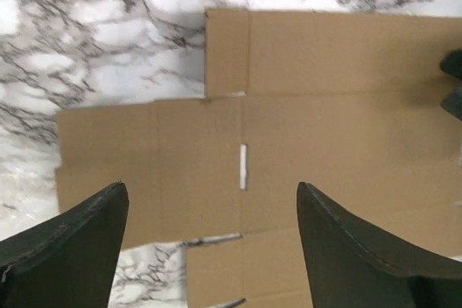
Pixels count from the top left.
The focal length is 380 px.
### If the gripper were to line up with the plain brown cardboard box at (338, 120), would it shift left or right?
right

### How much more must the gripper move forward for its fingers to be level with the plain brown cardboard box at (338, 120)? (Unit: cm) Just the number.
8.9

